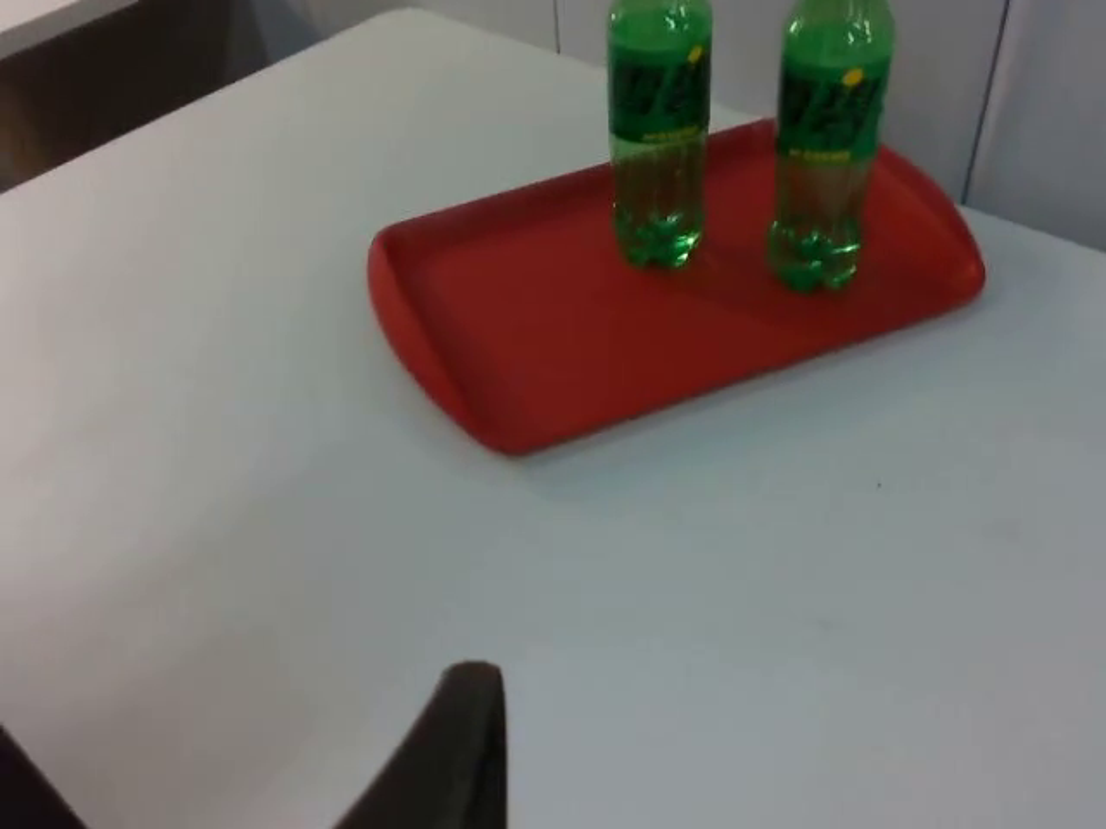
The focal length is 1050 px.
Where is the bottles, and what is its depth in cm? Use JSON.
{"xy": [657, 158], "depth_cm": 65.8}
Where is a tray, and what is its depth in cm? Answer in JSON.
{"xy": [519, 327], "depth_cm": 68.5}
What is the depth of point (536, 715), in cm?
48.3
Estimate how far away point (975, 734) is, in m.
0.46
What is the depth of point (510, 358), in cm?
66.3
